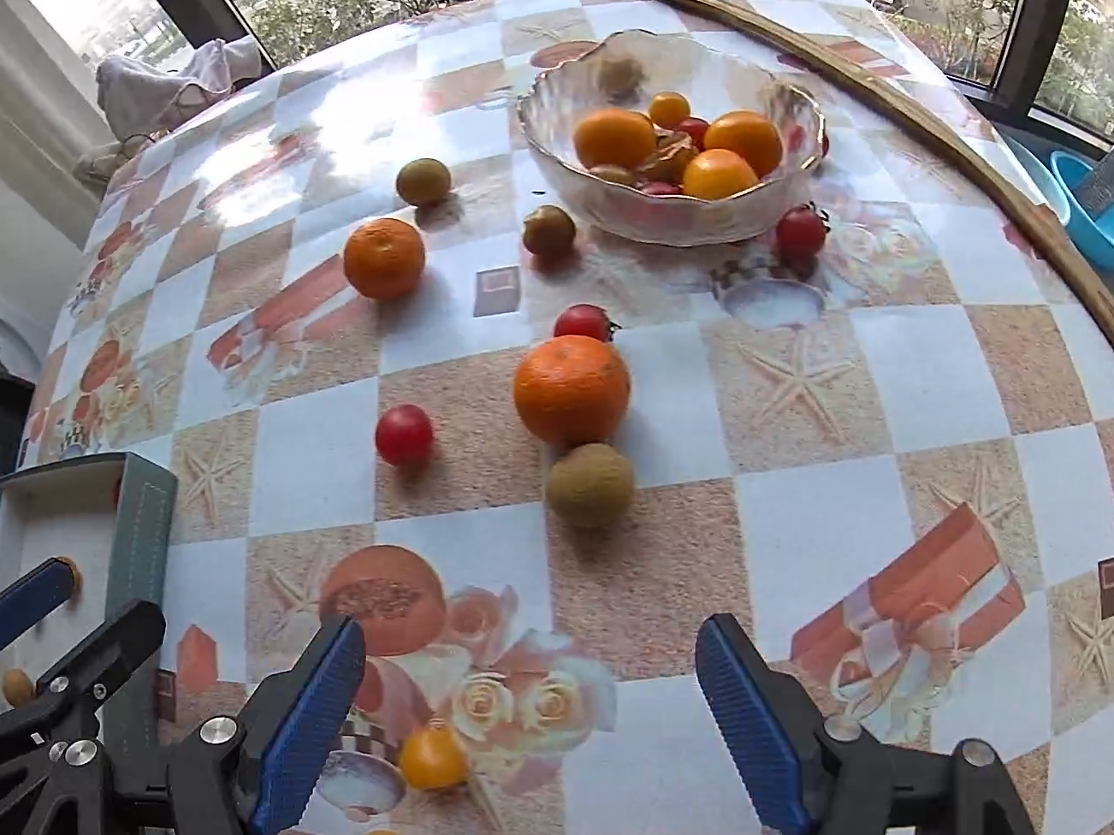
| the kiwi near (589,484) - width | 28 millimeters |
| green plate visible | no |
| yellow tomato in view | yes |
